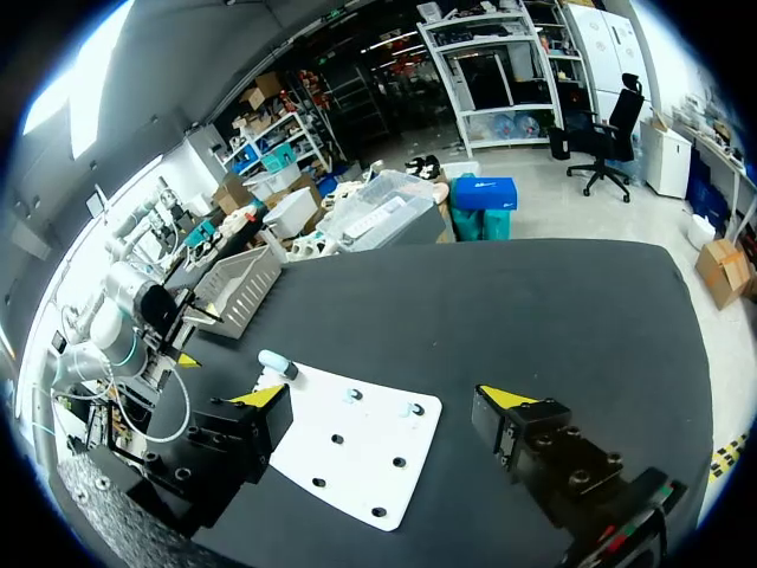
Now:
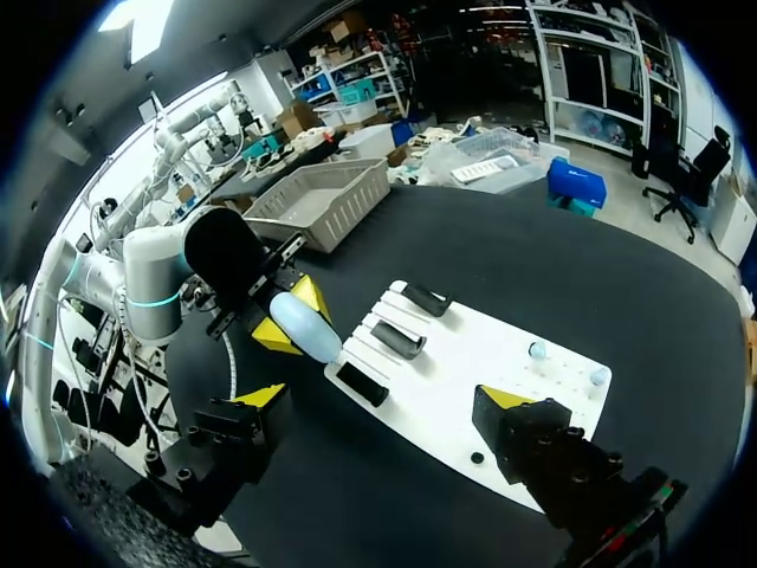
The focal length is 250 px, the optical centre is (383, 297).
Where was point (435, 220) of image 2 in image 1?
[307, 293]
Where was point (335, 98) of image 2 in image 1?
[263, 167]
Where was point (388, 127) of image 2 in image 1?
[309, 189]
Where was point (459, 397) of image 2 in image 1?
[307, 437]
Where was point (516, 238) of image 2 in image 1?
[364, 292]
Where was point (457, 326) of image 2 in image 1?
[307, 383]
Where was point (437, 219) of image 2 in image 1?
[308, 292]
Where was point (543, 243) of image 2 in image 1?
[387, 289]
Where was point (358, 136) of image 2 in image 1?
[281, 207]
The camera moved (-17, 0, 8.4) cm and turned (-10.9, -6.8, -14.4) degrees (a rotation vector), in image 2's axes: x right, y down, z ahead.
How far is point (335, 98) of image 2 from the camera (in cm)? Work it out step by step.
Match in image 1: (263, 167)
Lens distortion: too large to triangulate
Estimated depth ≈ 312.6 cm
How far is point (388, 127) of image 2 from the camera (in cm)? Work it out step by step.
Match in image 1: (309, 189)
Lens distortion: too large to triangulate
Estimated depth ≈ 156.6 cm
